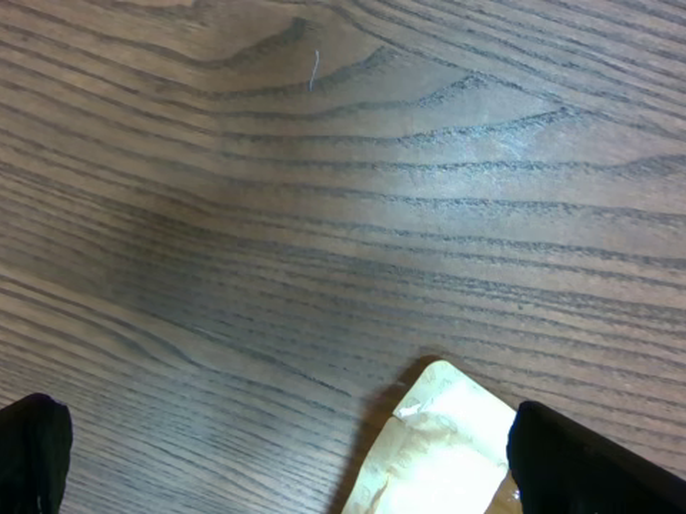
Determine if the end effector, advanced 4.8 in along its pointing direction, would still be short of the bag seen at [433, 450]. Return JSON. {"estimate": false}
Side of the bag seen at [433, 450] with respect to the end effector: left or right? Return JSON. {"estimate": "right"}
